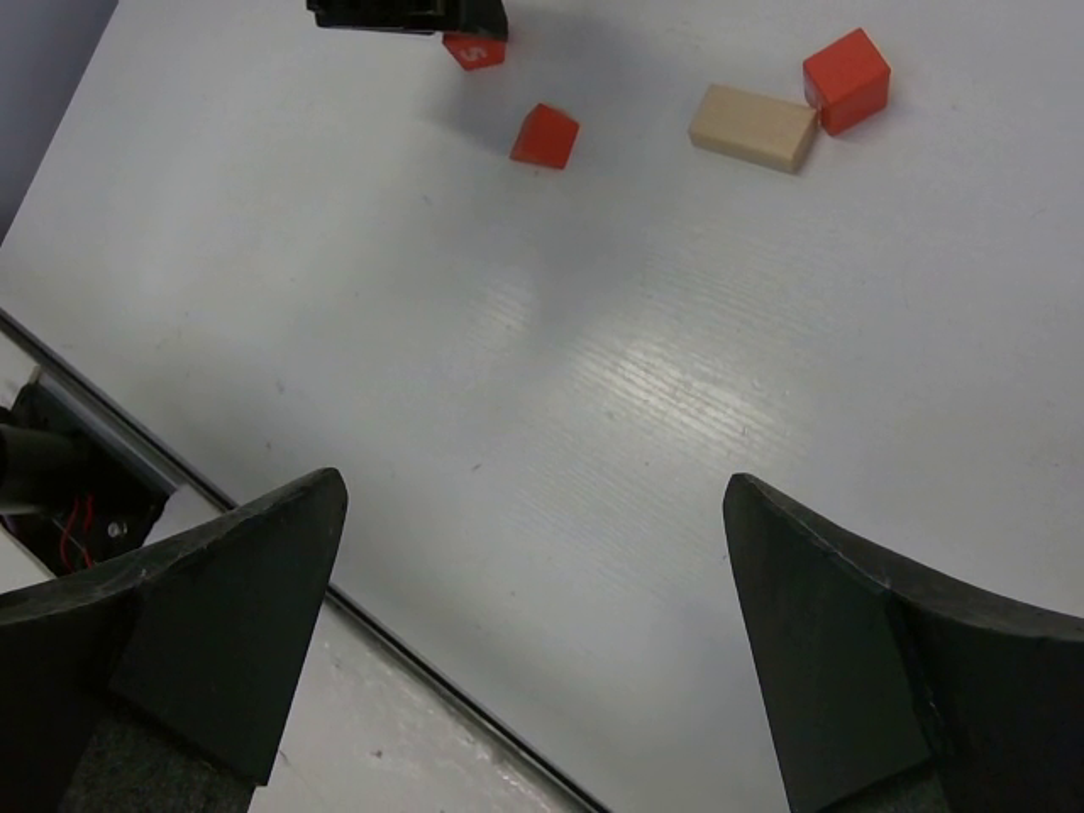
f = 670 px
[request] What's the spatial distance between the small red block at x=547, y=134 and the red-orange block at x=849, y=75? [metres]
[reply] 0.164 m
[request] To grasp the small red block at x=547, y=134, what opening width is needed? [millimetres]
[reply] 31 mm
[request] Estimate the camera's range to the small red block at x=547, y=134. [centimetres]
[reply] 38.8 cm
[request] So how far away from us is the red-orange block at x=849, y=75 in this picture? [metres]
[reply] 0.303 m
